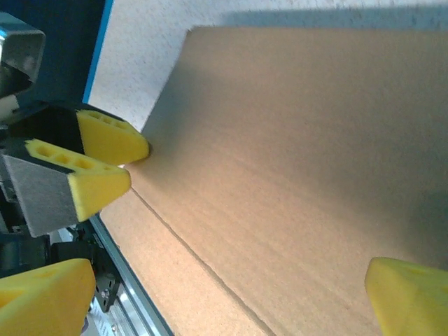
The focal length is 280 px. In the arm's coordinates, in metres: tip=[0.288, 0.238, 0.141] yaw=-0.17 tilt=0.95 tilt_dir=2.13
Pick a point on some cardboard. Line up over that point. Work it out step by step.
Cardboard: at (296, 167)
Spot straight below the gripper: (313, 256)
Gap right in the picture ≈ -0.009 m
Gap up in the picture ≈ 0.047 m
Picture right, in the arm's axes = (cos(yaw), sin(yaw)) = (cos(-0.17), sin(-0.17)) = (0.986, -0.169)
Picture up, in the arm's axes = (-sin(yaw), cos(yaw)) = (0.169, 0.986)
Move = gap right × picture right + gap up × picture up = -0.009 × (0.986, -0.169) + 0.047 × (0.169, 0.986) = (-0.001, 0.048) m
New position = tip + move = (0.288, 0.238) + (-0.001, 0.048) = (0.287, 0.286) m
Distance to move = √((-0.001)² + 0.048²) = 0.048 m
Already lined up (within 0.02 m)? 0.048 ≥ 0.02, so no
